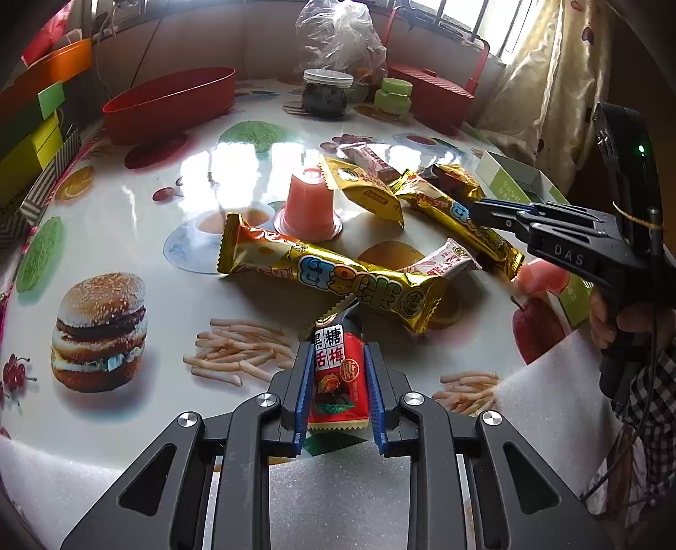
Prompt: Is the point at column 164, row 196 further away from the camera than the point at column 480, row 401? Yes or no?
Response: yes

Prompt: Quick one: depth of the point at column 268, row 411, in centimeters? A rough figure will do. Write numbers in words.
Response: seven centimetres

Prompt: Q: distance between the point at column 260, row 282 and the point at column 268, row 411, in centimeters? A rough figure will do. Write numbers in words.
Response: nine centimetres

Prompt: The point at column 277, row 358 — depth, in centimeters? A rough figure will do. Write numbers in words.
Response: thirteen centimetres

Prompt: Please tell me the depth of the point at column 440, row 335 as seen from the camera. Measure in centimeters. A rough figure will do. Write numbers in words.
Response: sixteen centimetres

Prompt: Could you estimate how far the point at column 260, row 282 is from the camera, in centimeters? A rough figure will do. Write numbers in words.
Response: fifteen centimetres

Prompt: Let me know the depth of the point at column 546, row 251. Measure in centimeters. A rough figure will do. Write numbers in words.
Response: eleven centimetres

